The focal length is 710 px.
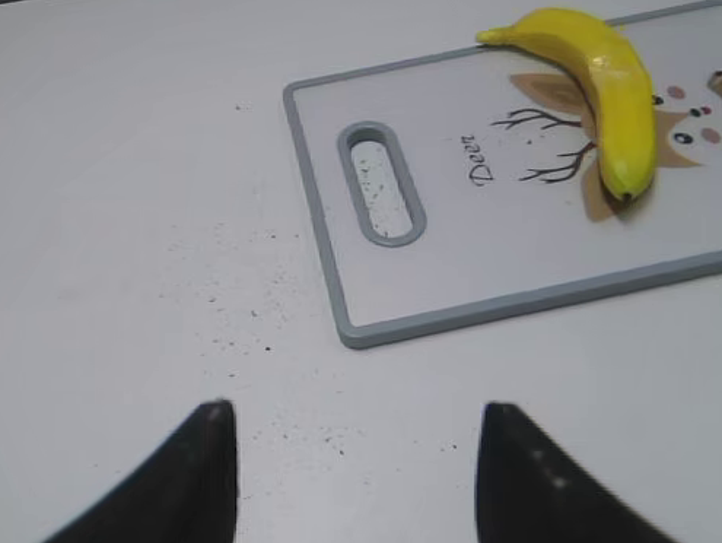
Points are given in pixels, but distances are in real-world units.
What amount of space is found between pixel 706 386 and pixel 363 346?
17.0cm

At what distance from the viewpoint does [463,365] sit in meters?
0.373

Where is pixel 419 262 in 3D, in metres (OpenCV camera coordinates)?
(0.033, -0.005, 0.408)

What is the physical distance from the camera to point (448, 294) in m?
0.394

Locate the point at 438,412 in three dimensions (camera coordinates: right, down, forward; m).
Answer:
(0.038, 0.070, 0.358)

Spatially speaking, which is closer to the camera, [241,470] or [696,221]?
[241,470]

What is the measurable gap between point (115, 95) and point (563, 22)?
317 mm

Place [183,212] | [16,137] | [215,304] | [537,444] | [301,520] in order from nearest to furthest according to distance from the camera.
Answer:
[537,444]
[301,520]
[215,304]
[183,212]
[16,137]

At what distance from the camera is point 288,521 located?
1.084 ft

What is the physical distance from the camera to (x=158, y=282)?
1.365 ft

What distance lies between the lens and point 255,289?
409 millimetres

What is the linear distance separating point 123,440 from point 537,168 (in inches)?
11.18

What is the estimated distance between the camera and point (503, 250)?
1.338 ft

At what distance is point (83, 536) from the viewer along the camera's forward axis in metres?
0.078

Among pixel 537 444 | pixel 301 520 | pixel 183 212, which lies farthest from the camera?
pixel 183 212

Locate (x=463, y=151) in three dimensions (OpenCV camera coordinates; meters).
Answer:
(0.065, -0.077, 0.457)

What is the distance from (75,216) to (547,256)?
11.42 inches

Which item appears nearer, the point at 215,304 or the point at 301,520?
the point at 301,520

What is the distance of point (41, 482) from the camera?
0.349 metres

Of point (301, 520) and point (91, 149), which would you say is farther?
point (91, 149)

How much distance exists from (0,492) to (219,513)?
0.968 feet

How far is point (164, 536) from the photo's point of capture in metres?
0.080

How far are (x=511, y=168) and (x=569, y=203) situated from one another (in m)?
0.043
